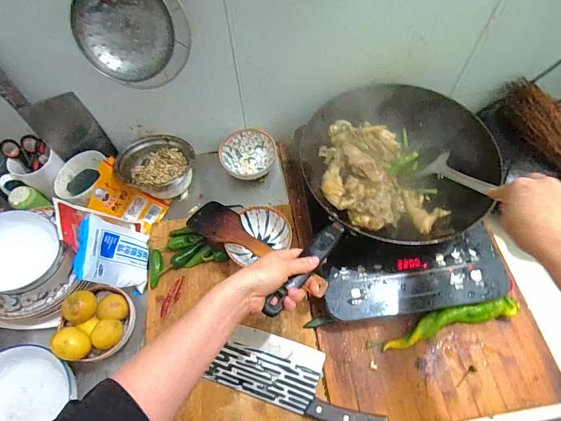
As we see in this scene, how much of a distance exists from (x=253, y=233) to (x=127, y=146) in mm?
309

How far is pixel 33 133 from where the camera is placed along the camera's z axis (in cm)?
62.2

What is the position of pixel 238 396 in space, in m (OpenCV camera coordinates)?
(-0.065, 0.283, 0.518)

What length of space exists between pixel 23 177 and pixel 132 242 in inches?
9.27

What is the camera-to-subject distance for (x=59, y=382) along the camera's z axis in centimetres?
55.4

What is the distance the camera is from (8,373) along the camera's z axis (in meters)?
0.52

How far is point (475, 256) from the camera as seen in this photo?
564mm

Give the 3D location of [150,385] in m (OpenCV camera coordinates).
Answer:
(-0.122, 0.164, 0.318)

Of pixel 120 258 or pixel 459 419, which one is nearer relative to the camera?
pixel 459 419

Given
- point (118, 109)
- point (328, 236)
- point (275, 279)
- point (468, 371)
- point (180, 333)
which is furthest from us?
point (118, 109)

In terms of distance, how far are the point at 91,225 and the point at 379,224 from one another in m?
0.46

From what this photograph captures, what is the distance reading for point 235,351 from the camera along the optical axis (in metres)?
0.55

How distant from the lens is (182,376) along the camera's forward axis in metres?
0.34

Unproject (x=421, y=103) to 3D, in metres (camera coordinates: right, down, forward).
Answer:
(0.273, -0.206, 0.657)

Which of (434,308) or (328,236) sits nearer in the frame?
(328,236)

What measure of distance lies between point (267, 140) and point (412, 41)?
325 millimetres

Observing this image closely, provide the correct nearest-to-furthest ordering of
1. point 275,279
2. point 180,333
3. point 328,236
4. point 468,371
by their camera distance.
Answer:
point 180,333, point 275,279, point 328,236, point 468,371

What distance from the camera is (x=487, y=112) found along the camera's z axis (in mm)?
761

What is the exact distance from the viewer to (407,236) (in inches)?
22.84

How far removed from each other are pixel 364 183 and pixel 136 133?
0.45m

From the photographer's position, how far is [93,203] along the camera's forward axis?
0.61 meters

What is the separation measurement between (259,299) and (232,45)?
40.6 cm

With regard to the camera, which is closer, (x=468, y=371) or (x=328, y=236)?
(x=328, y=236)
